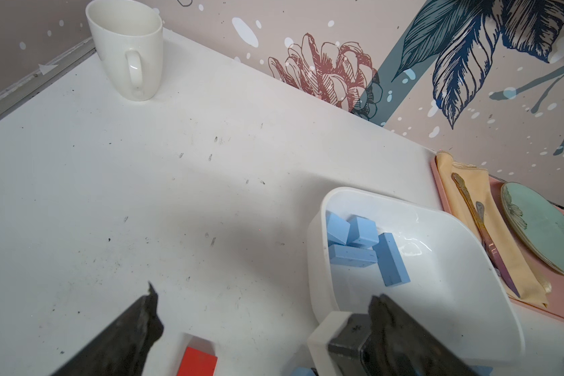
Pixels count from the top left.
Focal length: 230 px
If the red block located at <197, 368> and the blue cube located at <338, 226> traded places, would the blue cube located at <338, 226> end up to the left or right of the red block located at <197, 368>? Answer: left
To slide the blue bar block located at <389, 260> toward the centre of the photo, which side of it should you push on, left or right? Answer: right
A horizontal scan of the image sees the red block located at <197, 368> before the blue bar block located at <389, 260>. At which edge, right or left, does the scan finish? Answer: right
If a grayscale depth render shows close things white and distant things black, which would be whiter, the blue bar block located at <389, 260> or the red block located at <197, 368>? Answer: the red block
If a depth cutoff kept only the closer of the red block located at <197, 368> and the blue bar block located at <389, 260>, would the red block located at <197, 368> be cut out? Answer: no
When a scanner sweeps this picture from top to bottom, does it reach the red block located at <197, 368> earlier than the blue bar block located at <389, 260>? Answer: no
